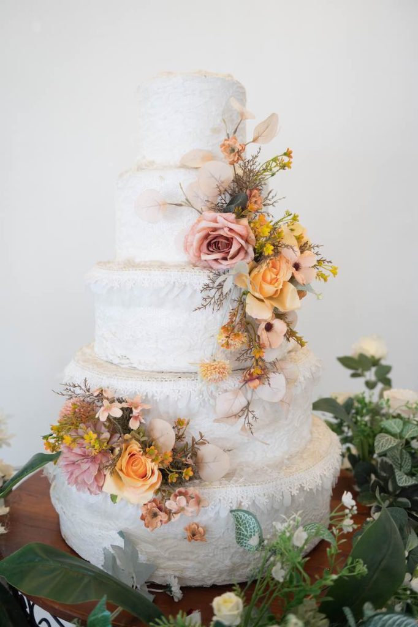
Estimate the dried flower arrangement seen at (x=246, y=261)'s real width, not how big it looks in the image. Round it.

It measures about 7 in.

What's the white tiered cake seen at (x=175, y=351)'s width? Round it.

13 in

Please give distance of the bottom cake tier seen at (x=215, y=519) from the dried flower arrangement seen at (x=246, y=261). Round it.

Best guess: 13 in.

Can you tell me whether the dried flower arrangement seen at (x=246, y=261) or the second cake tier seen at (x=201, y=406) is the bigger object?

I'd go with the dried flower arrangement.

How far does the white tiered cake seen at (x=175, y=351) extend at its longest? Round it.

It's about 27 in long.

How long is the five tier cake seen at (x=198, y=351), as best you can tell? Round it.

About 26 in.

